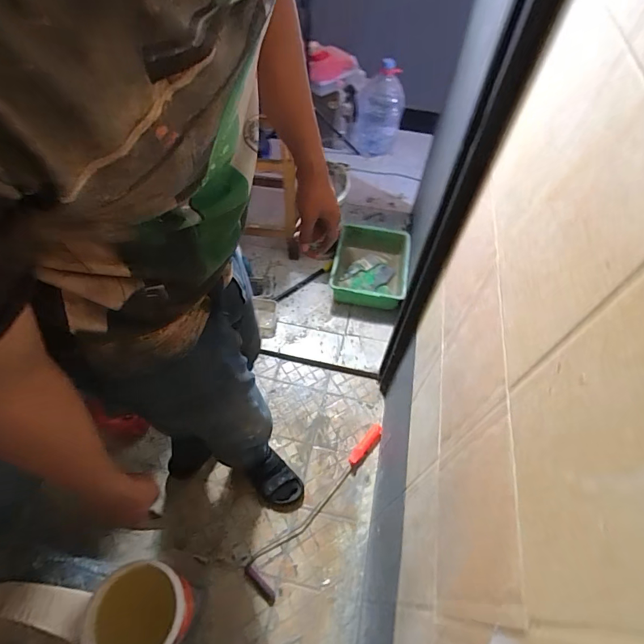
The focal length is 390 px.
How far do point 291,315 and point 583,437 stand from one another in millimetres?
1425

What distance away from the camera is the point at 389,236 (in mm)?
1861

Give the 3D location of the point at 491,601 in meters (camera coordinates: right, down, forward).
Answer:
(0.157, 0.258, 0.359)

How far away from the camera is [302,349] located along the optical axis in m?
1.57

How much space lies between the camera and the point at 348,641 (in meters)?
1.06

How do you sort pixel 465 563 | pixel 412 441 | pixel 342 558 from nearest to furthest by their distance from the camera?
pixel 465 563 < pixel 412 441 < pixel 342 558

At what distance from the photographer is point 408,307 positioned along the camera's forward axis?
1.08 m

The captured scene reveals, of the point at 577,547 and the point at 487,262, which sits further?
the point at 487,262

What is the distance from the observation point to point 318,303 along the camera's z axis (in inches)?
67.14

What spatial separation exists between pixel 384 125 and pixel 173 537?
7.178ft

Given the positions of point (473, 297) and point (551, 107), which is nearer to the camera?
point (551, 107)

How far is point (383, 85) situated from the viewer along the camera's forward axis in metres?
2.13

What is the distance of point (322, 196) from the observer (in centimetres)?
64.4

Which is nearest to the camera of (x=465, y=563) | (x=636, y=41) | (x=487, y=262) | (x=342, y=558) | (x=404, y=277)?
(x=636, y=41)

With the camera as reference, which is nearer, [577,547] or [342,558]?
[577,547]

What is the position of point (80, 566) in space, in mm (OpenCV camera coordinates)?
(-612, 619, 984)

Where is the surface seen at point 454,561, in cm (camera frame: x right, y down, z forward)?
(15.9, 28.7, 46.4)

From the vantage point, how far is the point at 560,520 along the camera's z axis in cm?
28.5

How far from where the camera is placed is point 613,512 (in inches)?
9.20

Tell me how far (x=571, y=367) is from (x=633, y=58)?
0.25 metres

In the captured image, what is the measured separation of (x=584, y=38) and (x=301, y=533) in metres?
1.31

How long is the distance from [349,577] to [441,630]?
2.584 ft

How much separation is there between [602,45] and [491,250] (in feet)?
0.83
